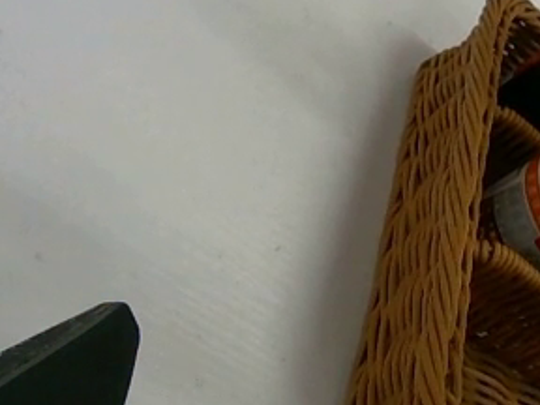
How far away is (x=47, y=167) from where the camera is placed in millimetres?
264

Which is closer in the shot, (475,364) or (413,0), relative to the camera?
(475,364)

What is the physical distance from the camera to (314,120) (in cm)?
34.9

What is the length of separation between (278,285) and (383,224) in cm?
7.3

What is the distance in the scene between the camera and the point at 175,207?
28.4 cm

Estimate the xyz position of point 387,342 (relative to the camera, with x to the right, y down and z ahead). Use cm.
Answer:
(4.6, 5.4, 27.9)

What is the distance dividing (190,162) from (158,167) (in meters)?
0.01

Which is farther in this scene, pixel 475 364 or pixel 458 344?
pixel 475 364

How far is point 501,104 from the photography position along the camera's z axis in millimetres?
361

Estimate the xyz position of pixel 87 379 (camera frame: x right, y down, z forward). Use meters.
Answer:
(-0.031, 0.031, 0.130)

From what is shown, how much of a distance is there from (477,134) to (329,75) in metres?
0.09

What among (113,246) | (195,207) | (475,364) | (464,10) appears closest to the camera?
(113,246)

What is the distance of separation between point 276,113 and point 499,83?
4.90 inches

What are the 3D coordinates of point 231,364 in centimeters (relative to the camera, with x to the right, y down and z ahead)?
(-1.3, 5.8, 26.5)

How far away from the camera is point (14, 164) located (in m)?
0.26

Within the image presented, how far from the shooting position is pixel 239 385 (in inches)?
10.32

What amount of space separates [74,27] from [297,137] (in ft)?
0.34

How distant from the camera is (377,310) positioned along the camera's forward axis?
29.7 centimetres

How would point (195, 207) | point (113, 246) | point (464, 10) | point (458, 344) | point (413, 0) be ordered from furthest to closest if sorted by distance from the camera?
1. point (464, 10)
2. point (413, 0)
3. point (195, 207)
4. point (113, 246)
5. point (458, 344)

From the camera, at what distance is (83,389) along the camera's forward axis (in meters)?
0.13

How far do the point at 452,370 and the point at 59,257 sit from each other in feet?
0.44

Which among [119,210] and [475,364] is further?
[475,364]

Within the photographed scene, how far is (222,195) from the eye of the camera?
0.30m
